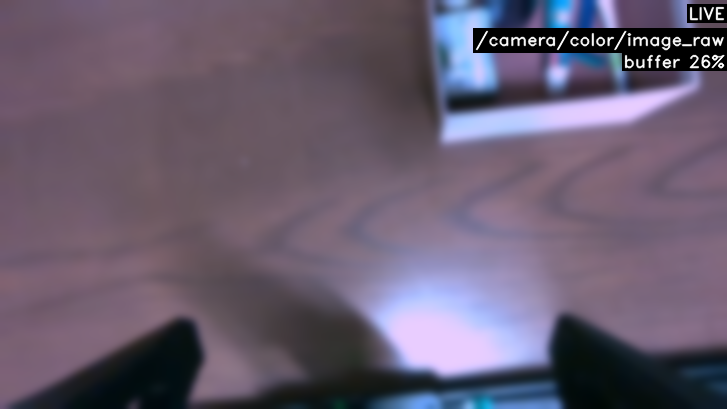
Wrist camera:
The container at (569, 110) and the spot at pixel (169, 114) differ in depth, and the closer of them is the container at (569, 110).
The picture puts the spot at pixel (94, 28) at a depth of 46.8 cm.
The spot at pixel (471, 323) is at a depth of 37.5 cm.
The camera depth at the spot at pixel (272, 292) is 40.9 cm.
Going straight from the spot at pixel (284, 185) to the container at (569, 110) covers 28.9 cm.
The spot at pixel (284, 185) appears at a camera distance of 41.5 cm.
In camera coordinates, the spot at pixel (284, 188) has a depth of 41.5 cm.
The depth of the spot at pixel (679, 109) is 35.7 cm.
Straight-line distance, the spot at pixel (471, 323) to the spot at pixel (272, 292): 21.6 cm.
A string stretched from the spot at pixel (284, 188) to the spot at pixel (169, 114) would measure 17.4 cm.
